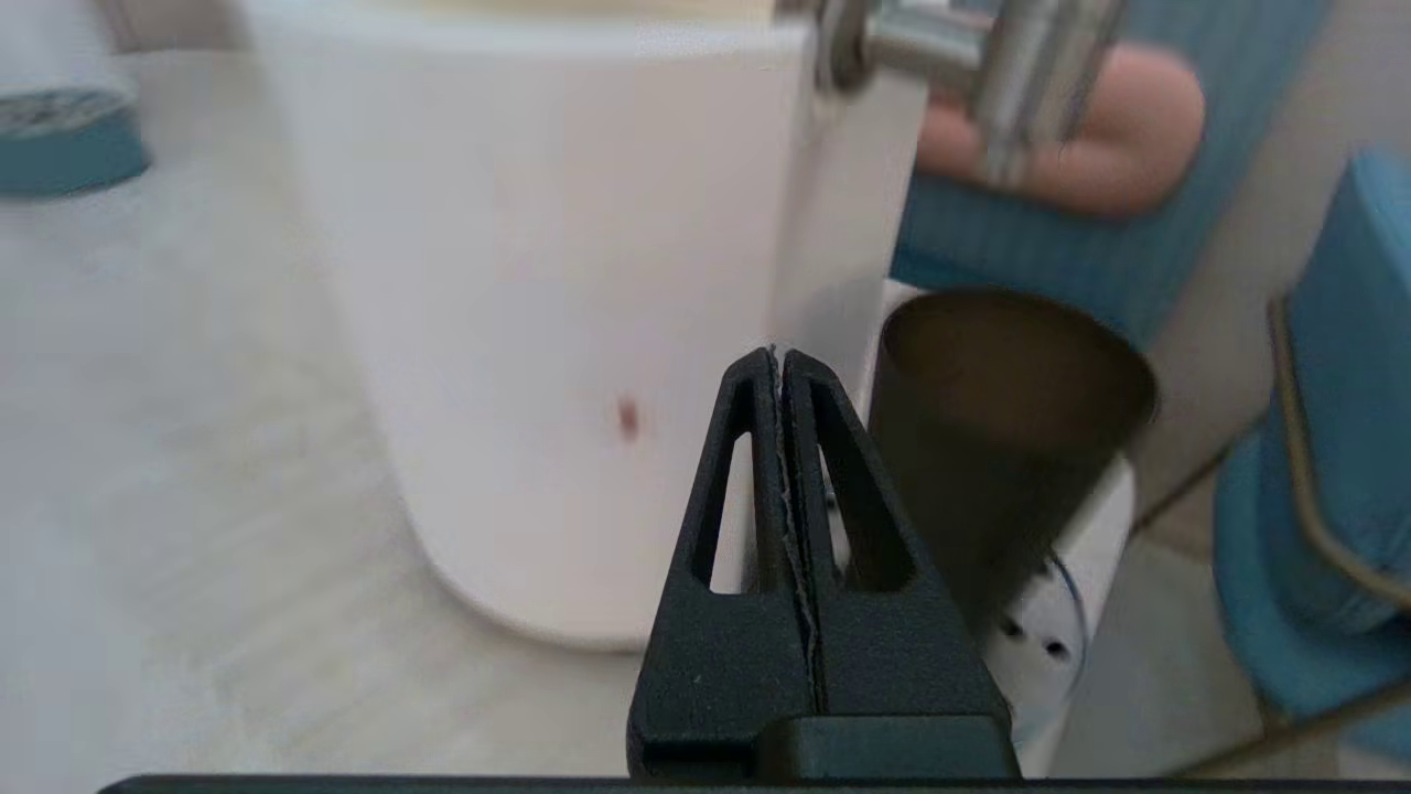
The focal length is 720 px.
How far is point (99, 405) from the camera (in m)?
0.44
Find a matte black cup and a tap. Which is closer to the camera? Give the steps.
Matte black cup: at (1011, 387), depth ≈ 23.8 cm
Tap: at (1016, 62), depth ≈ 16.6 cm
Compare the depths: 16.6 < 23.8
Closer to the camera: tap
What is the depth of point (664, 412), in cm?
22.3
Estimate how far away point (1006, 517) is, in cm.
20.3
